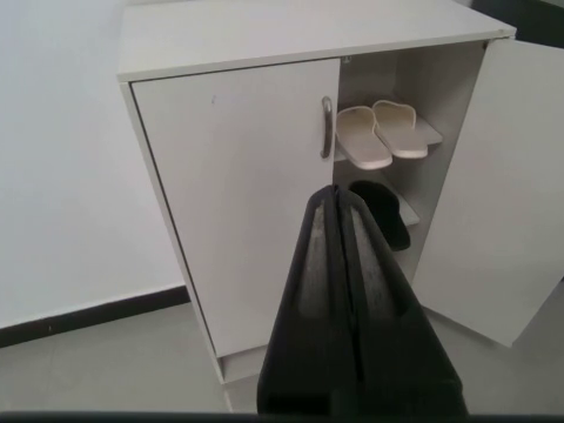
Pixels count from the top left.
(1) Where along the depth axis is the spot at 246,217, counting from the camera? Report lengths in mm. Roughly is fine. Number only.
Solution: 544
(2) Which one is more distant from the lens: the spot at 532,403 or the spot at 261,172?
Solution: spot at 532,403
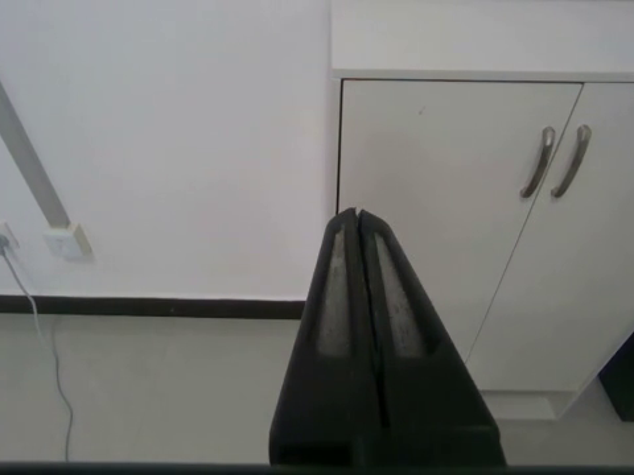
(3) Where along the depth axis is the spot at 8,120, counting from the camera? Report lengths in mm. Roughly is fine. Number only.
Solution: 729
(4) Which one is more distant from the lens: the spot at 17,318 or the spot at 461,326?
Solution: spot at 17,318
